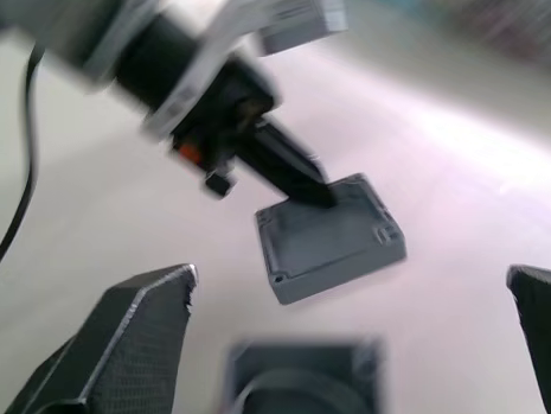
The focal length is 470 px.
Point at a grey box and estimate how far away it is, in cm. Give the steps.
Location: (316, 248)
Edge pixels: (266, 260), (389, 213)
Span in pixels = √((389 − 266)² + (260 − 213)²) = 132 px
Real span ≈ 7.1 cm
Distance = focal length × real span / span in pixels = 470 × 7.1 / 132 = 25.3 cm
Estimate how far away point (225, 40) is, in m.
0.207
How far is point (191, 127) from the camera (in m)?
0.238
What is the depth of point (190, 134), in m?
0.241
